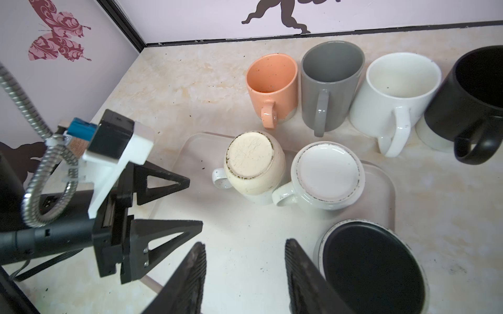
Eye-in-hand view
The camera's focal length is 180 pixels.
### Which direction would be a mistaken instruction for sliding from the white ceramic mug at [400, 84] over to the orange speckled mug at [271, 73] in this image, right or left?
right

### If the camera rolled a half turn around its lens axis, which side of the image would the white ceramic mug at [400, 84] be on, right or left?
left

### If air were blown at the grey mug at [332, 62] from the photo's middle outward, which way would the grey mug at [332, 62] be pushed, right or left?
right

